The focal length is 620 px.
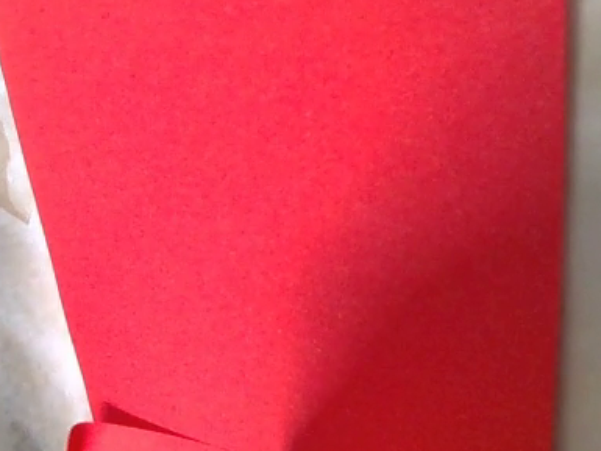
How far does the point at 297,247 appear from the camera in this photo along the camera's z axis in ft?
0.26

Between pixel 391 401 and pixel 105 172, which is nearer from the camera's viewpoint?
pixel 391 401

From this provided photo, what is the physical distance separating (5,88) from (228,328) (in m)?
0.08

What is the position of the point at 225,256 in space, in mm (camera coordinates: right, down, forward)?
(-11, 5, 91)

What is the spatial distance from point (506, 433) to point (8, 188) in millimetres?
127

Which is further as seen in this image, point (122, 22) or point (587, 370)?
point (122, 22)

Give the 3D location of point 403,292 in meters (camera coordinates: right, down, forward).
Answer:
(0.012, 0.008, 0.070)

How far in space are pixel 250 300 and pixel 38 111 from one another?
0.215 ft

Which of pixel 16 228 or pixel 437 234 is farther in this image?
pixel 16 228

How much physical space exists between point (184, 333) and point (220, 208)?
25mm

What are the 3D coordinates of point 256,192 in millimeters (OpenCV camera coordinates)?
(-6, -4, 83)

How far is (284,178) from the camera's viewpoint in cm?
7.9

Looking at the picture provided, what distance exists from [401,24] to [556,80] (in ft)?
0.06

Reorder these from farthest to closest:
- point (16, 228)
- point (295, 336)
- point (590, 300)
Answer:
point (16, 228)
point (295, 336)
point (590, 300)

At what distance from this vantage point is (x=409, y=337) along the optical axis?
70 mm

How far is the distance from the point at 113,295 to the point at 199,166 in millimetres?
40

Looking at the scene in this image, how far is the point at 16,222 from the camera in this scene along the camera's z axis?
146mm

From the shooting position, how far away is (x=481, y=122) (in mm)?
60

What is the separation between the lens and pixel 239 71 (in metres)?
0.08

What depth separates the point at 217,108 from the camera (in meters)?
0.09

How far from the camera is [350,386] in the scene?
7.8 cm

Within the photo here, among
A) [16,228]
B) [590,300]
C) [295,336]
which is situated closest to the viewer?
[590,300]

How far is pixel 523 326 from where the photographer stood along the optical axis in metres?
0.06
